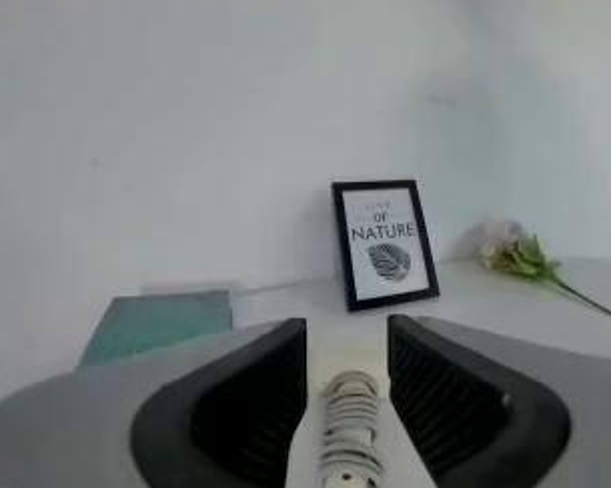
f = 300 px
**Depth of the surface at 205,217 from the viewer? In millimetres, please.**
488

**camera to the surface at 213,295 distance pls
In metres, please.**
0.460

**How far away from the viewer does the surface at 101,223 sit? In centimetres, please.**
46.7

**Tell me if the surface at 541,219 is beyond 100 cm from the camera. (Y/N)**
N

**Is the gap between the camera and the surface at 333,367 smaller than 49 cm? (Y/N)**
Y

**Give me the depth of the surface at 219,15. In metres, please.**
0.367

